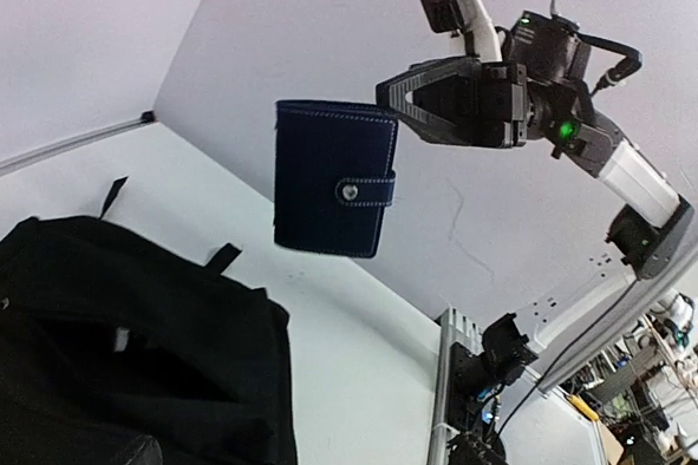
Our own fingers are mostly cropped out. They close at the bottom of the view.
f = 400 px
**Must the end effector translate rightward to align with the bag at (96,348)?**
no

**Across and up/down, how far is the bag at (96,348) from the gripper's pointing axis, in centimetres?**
14.6 cm to the left; 7.7 cm down

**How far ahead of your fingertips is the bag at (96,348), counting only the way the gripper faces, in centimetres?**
12.8 cm

